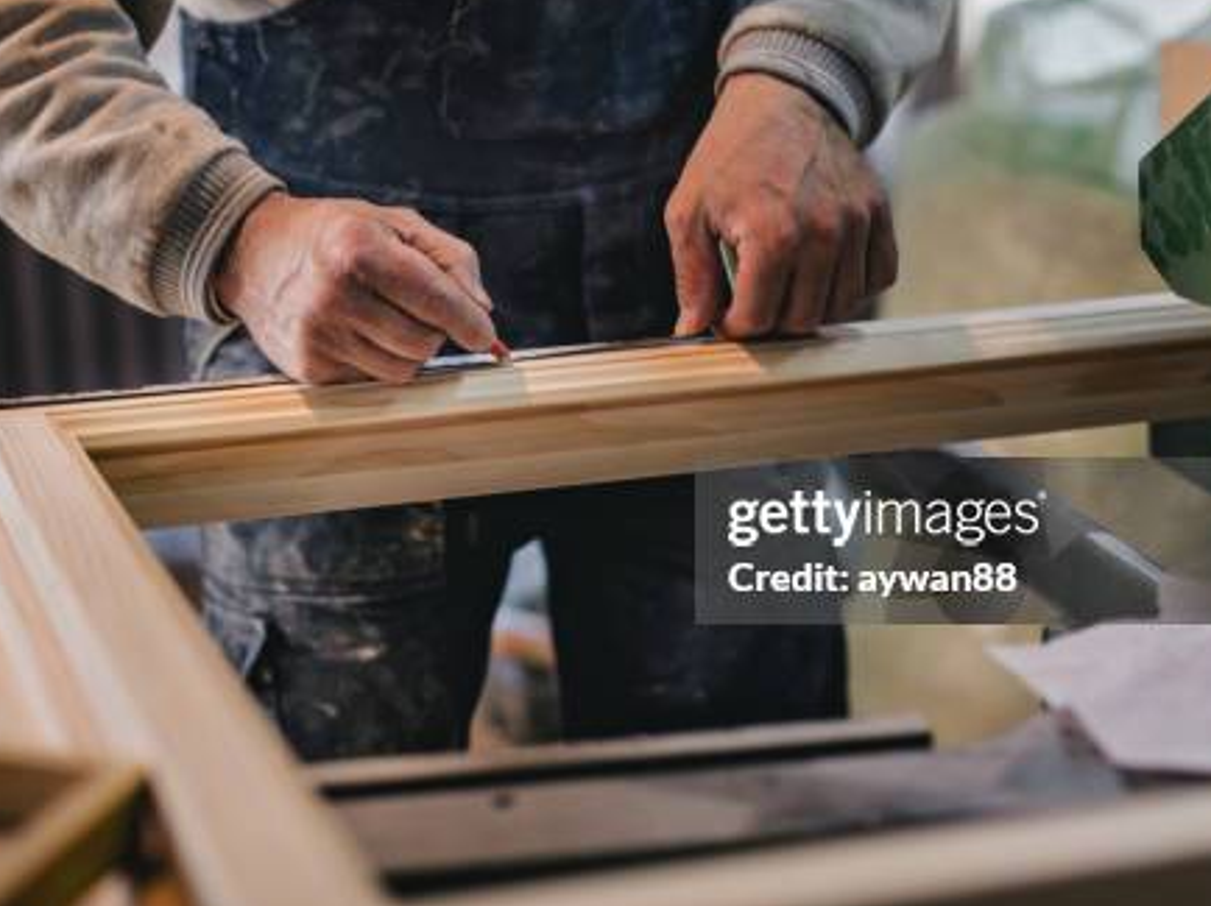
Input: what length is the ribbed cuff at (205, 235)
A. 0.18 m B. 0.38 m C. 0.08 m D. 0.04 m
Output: C.
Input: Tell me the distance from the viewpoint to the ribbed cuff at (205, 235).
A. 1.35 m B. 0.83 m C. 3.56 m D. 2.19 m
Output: A.
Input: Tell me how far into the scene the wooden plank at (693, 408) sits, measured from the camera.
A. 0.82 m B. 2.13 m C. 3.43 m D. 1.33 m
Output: D.
